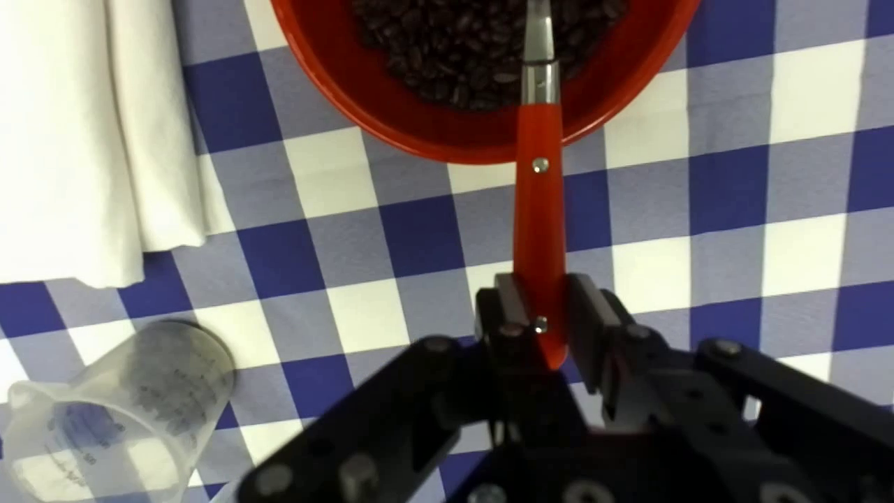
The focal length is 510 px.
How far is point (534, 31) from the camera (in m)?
0.162
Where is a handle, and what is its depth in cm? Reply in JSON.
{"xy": [538, 246], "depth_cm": 16.0}
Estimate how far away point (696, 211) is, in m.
0.271
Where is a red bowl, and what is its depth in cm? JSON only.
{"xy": [438, 133], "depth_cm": 21.8}
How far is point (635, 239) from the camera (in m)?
0.278
